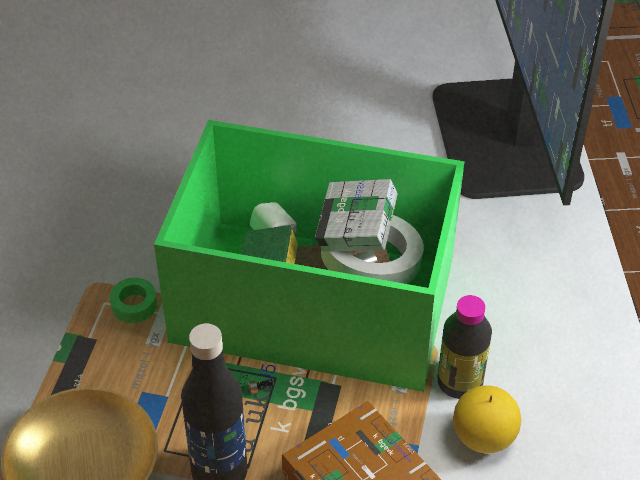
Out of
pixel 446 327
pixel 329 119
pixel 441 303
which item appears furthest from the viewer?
pixel 329 119

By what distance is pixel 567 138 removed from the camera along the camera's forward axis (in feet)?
4.484

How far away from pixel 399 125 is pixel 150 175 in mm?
343

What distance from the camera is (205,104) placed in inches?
67.84

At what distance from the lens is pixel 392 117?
5.599ft

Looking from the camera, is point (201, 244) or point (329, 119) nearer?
point (201, 244)

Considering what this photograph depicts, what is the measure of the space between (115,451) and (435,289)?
38.6cm

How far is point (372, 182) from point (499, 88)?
1.345 feet

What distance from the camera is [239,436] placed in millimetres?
1259

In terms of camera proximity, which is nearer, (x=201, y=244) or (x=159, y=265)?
(x=159, y=265)

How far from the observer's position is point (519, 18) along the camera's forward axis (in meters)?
1.536

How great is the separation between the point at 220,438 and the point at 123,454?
6.14 inches

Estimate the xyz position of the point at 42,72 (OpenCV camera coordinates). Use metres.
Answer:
(-0.392, -0.237, 1.767)

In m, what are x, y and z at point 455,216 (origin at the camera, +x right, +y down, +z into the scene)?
(0.154, -0.027, 1.420)

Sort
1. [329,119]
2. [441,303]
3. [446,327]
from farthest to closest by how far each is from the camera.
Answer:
[329,119]
[441,303]
[446,327]

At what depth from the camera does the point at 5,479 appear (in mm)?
1284

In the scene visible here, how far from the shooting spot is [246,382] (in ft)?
4.623

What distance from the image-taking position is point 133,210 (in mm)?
1588

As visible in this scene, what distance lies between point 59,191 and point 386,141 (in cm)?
43.5

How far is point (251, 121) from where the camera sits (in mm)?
1700

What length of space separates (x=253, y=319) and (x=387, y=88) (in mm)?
505

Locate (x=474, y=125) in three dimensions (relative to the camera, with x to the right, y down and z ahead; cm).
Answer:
(20.8, -15.4, 168.2)

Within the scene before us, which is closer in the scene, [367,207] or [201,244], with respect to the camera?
[367,207]
